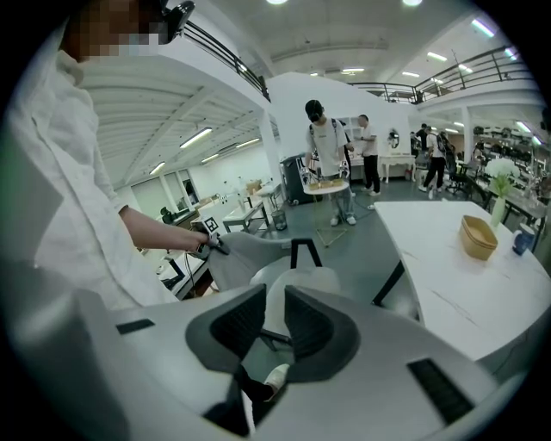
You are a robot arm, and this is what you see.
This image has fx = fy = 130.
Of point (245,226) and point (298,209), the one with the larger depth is point (298,209).
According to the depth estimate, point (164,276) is 0.85 m from the camera.
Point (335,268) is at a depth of 1.17 m.
